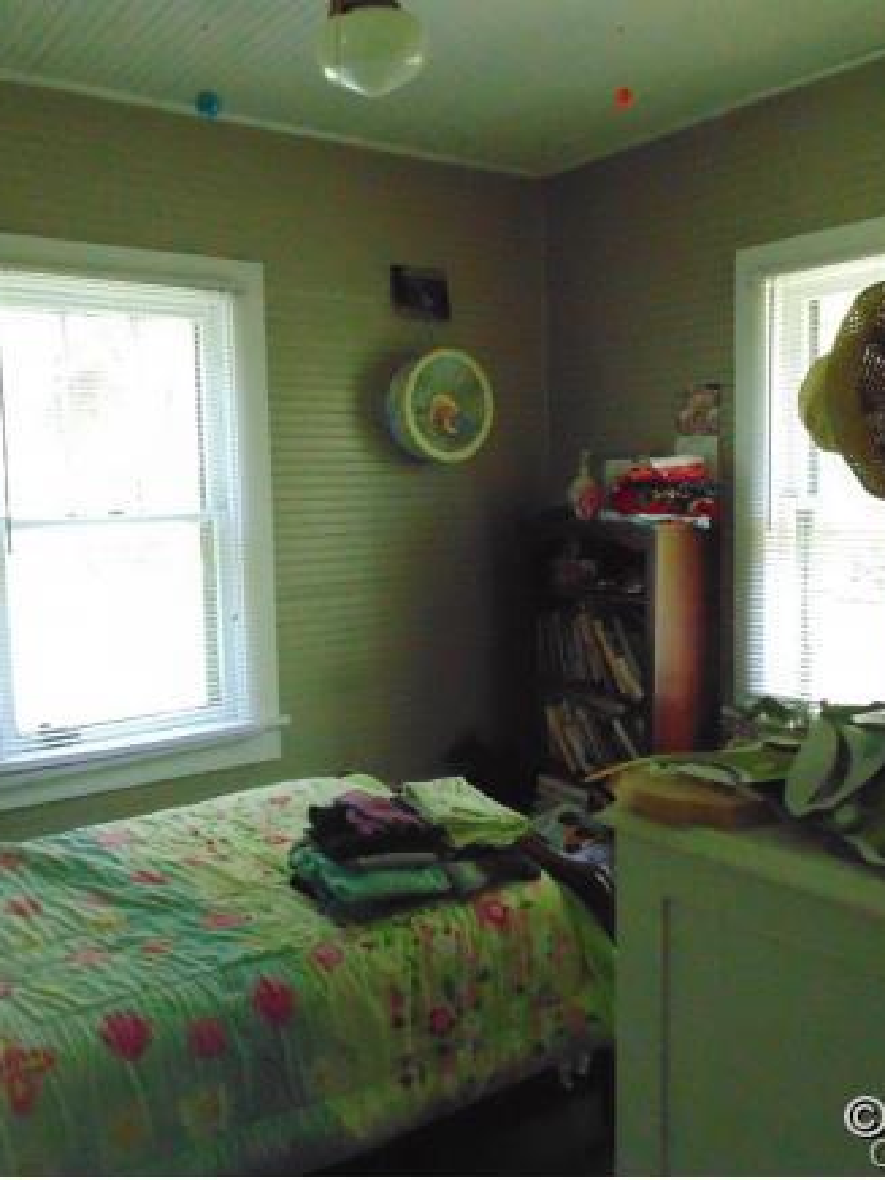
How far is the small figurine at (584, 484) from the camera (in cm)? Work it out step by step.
Edge pixels: (581, 450), (594, 517)
Actual size ≈ 22.1 cm
Size in pixels = √((594 - 581)² + (517 - 450)²) = 68 px
Focal length ≈ 1000 px
Distance = focal length × actual size / size in pixels = 1000 × 22.1 / 68 = 325.0 cm
